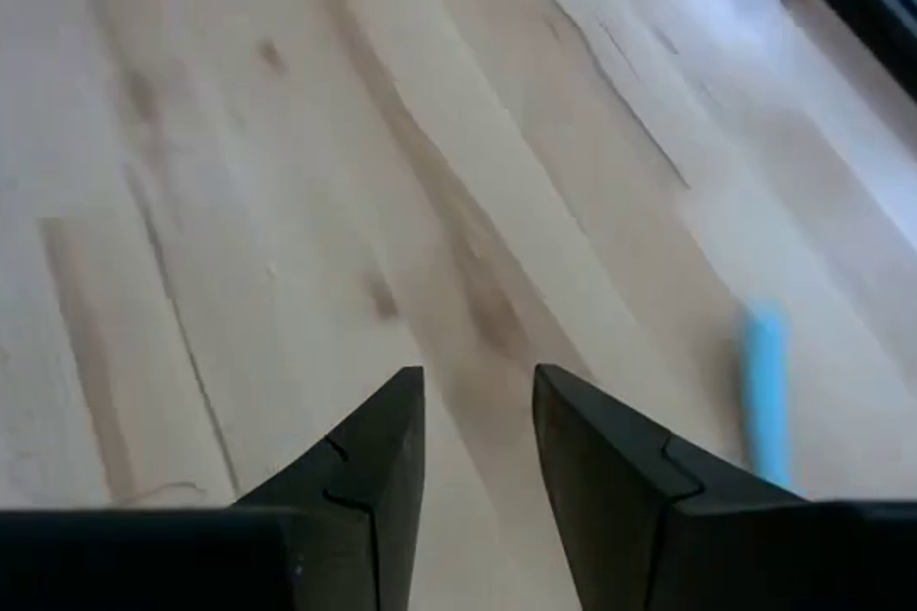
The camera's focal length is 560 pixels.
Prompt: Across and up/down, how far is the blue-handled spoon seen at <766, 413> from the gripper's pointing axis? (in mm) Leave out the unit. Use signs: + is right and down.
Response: 126, 66

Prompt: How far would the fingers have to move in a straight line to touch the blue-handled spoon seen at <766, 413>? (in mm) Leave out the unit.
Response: 176

